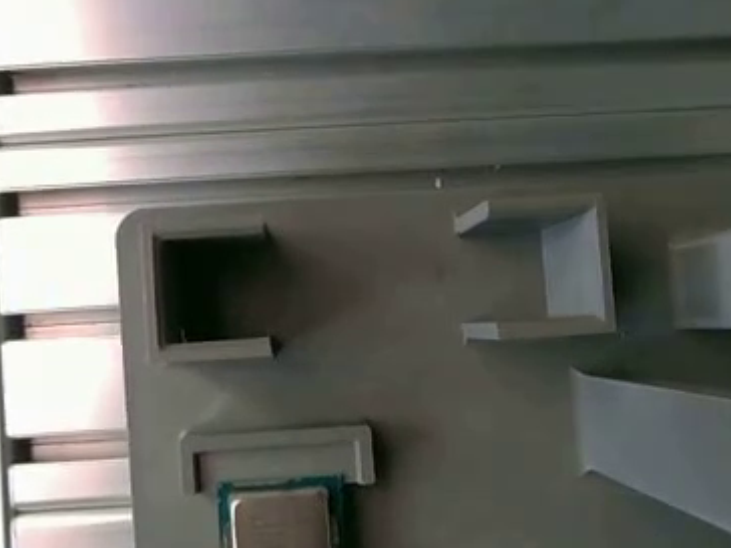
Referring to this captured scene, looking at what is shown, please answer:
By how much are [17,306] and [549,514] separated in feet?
0.601

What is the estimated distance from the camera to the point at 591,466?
254 mm

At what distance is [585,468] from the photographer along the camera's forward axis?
0.838 feet

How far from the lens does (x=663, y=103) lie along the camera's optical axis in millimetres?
275

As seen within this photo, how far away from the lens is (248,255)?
250 mm

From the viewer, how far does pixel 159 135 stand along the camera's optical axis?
256 millimetres

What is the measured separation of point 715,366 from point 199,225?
171mm

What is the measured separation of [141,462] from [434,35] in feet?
0.551

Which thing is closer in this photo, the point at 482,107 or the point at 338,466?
the point at 338,466

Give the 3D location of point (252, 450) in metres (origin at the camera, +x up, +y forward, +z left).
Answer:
(-0.053, 0.237, 0.034)

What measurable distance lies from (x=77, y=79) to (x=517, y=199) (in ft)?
0.483

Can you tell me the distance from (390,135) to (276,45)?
0.157 ft

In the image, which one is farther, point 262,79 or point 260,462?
point 262,79

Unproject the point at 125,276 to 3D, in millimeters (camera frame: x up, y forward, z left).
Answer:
(-1, 247, 76)

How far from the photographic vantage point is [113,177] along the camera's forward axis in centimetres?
25.3

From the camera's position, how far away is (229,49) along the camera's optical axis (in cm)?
25.9

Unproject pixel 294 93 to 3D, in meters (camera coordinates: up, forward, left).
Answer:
(0.059, 0.261, 0.024)

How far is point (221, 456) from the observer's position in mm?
236

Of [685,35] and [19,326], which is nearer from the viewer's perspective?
[19,326]

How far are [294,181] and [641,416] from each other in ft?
0.414

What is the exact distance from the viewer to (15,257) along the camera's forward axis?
0.248 meters
